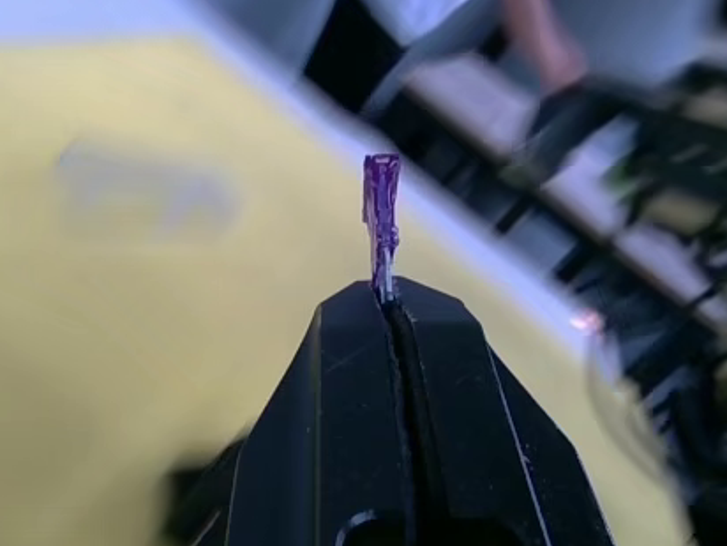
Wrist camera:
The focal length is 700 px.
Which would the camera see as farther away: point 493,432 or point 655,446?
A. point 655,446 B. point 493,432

A

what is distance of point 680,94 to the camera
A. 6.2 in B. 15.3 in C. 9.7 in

C

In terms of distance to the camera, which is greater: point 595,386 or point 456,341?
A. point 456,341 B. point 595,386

B

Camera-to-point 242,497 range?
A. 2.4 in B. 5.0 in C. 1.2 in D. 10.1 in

A

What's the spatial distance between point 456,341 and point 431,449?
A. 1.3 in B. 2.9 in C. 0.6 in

C

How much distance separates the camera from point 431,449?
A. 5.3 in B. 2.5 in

B

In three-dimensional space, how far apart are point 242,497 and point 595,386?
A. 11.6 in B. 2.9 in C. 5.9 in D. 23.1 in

D

